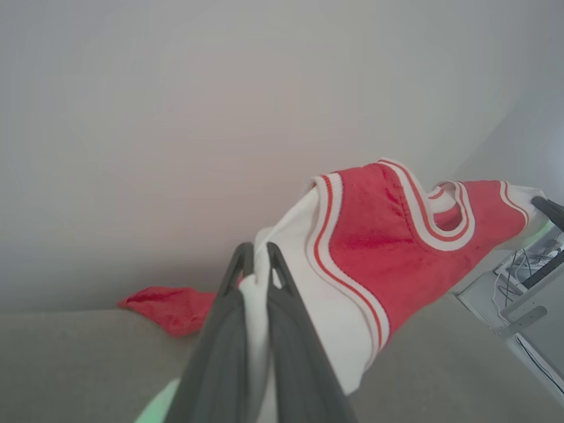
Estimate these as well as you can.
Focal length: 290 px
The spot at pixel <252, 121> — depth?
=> 0.347m
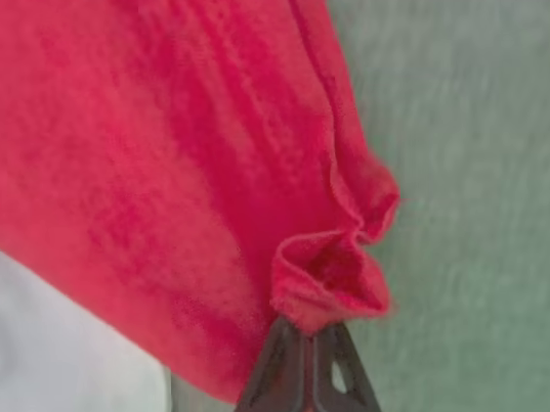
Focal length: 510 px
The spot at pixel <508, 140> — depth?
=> 0.092m
